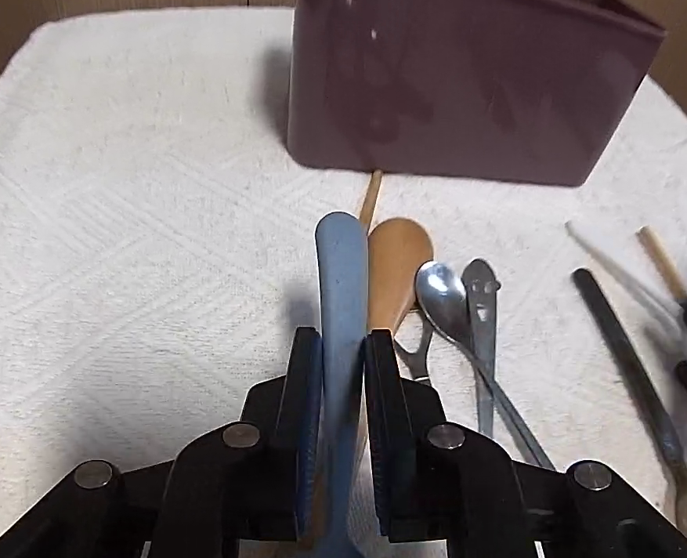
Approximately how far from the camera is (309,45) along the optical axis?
0.181m

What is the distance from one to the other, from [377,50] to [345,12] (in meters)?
0.022

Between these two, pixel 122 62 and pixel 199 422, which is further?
pixel 122 62

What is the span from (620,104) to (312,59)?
16.1 cm

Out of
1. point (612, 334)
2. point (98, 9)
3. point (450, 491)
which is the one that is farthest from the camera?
point (98, 9)

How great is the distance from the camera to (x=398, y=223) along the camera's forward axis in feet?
0.698

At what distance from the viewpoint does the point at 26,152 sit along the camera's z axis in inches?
8.19

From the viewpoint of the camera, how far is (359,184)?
23.3cm

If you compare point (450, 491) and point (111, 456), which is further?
point (111, 456)

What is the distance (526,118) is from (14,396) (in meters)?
0.254

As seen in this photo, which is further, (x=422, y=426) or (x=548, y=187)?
(x=548, y=187)

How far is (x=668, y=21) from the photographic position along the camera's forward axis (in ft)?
1.290

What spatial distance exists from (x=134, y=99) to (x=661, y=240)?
0.324m

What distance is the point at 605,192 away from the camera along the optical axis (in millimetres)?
259

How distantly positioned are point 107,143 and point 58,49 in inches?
4.83

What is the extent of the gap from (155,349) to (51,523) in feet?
0.379

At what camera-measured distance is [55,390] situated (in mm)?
150

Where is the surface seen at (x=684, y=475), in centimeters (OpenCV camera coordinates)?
(14.5, 9.0, 15.8)

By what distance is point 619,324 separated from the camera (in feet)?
0.659

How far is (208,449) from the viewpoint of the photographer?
0.075 metres

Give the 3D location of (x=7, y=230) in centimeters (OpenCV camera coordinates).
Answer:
(-15.4, -1.7, 18.2)

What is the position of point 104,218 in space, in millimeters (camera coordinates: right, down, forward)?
(-107, -25, 196)

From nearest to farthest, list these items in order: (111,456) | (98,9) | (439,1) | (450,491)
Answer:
(450,491), (111,456), (439,1), (98,9)
